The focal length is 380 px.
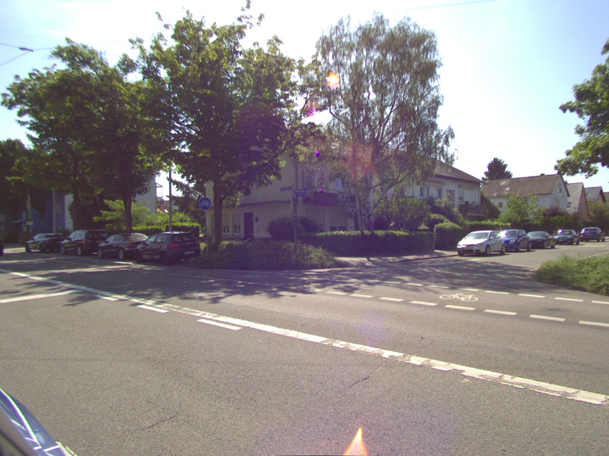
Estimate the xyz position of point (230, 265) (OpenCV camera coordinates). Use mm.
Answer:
(-3074, 1490, 15927)

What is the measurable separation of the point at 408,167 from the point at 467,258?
228 inches

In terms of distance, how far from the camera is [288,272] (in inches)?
569

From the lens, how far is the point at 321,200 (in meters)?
25.9

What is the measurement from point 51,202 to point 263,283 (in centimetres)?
4604

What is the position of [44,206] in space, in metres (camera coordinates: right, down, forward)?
(-30.34, -2.42, 45.97)

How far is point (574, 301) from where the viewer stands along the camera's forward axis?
7.36 m

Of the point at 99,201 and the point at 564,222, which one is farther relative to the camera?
the point at 564,222

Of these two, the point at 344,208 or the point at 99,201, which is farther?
the point at 99,201

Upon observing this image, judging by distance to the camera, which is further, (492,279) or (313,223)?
(313,223)

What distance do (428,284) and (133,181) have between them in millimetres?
21943

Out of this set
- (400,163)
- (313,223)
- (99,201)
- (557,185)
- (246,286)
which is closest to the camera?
(246,286)

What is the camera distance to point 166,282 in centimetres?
1093

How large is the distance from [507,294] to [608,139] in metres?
11.2

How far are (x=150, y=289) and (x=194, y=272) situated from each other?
4819 mm

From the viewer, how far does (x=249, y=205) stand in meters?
27.4

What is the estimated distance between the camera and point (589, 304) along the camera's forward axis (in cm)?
720

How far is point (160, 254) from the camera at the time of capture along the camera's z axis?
1810 cm

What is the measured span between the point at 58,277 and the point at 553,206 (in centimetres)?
6681

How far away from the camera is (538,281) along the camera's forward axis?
1106 centimetres

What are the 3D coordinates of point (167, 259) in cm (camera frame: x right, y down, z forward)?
(-623, 139, 1766)

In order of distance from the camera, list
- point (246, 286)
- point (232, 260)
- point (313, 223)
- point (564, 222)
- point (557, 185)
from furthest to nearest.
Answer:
1. point (557, 185)
2. point (564, 222)
3. point (313, 223)
4. point (232, 260)
5. point (246, 286)

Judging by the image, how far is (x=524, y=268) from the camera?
1461cm
